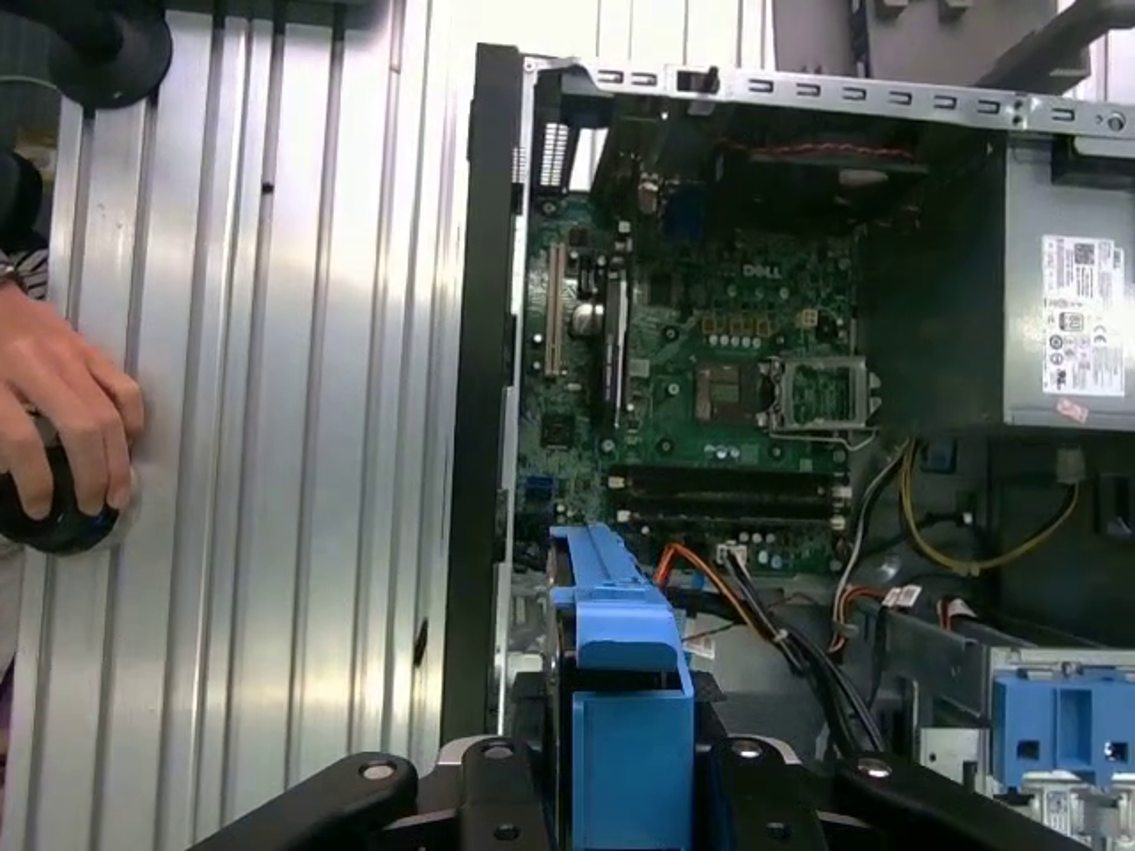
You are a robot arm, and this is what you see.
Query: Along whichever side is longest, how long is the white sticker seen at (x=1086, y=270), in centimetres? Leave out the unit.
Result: 7.8
